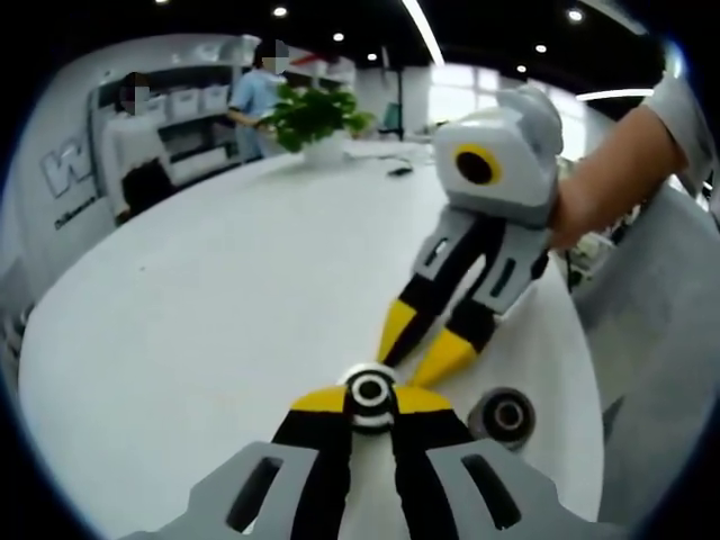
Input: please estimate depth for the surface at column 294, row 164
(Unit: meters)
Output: 0.846 m or so.
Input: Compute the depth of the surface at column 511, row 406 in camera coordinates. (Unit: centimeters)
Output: 10.4 cm or so.
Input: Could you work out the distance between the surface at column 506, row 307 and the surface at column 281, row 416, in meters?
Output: roughly 0.145 m
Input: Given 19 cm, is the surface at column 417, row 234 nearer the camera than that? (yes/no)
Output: no
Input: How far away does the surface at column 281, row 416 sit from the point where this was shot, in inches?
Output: Approximately 4.8 in.
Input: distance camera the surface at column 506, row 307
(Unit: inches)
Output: About 4.4 in from the camera.
